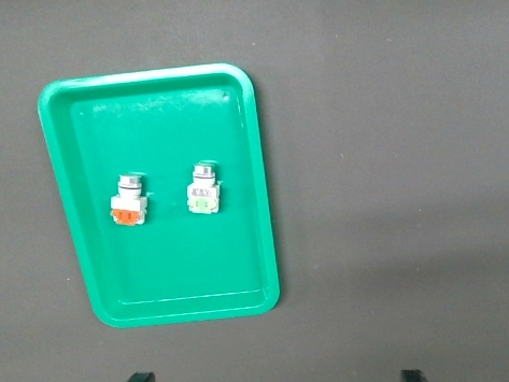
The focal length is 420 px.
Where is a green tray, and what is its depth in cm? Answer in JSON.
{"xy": [187, 266], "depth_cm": 59.4}
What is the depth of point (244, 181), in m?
0.560
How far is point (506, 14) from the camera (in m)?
0.507
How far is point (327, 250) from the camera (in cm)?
59.2
